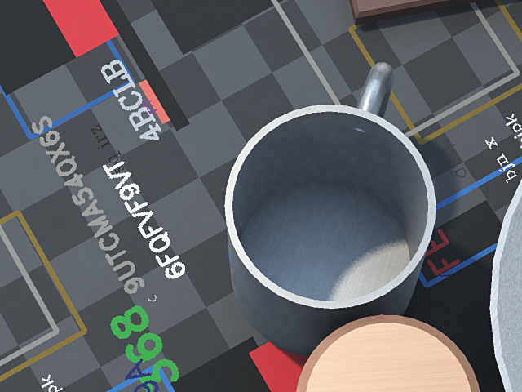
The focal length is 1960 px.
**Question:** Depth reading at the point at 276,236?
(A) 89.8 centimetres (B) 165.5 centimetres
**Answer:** A

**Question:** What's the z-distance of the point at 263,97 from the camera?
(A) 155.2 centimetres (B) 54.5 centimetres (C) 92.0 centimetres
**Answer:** C

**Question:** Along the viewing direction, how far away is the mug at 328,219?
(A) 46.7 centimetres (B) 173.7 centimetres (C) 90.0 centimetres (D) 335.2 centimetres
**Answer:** C

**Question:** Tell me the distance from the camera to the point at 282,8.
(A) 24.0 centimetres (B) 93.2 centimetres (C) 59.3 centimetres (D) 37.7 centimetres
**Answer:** B

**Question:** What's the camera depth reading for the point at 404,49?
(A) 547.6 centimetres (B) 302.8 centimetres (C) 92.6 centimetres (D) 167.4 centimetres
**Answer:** C

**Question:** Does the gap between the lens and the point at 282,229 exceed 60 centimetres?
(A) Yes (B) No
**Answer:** A

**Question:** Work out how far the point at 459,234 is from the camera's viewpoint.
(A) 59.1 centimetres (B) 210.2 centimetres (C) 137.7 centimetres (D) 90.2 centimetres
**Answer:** D

